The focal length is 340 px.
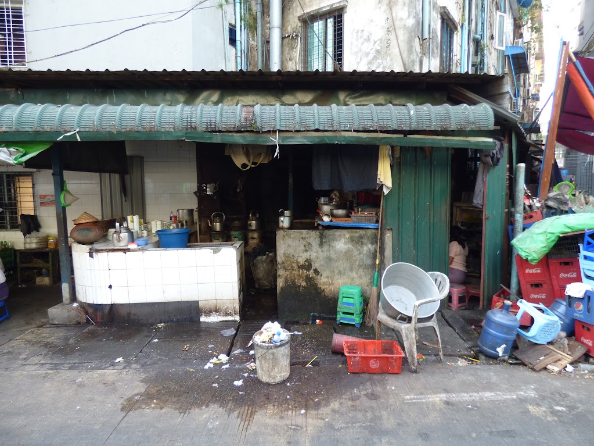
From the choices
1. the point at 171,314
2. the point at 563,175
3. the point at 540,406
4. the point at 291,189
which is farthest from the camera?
the point at 563,175

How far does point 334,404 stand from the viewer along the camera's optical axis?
12.4 feet

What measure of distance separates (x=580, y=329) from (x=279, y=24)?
10.7m

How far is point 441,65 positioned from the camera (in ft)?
32.3

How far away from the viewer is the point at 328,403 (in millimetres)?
3777

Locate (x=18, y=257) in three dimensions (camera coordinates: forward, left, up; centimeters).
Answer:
(840, 695, -86)

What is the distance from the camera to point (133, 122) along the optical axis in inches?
197

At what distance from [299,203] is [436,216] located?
4.95 metres

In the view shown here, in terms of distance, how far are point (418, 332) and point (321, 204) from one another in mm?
2856

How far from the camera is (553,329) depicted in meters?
4.42

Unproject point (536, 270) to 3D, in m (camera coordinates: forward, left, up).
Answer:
(5.45, -3.89, -0.77)

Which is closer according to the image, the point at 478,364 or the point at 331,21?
the point at 478,364

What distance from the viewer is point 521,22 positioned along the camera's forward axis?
16.1m

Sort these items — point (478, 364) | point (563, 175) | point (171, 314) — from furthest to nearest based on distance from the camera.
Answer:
1. point (563, 175)
2. point (171, 314)
3. point (478, 364)

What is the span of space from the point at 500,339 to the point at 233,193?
739 centimetres

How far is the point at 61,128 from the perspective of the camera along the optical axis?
4977 millimetres

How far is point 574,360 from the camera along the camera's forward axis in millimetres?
4438

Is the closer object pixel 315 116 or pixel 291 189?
pixel 315 116

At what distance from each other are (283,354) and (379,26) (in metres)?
8.92

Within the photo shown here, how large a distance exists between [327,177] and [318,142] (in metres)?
1.02

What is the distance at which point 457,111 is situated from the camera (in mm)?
5281

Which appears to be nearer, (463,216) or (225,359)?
(225,359)

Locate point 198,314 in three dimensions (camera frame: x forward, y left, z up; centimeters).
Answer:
(603, 176, -163)
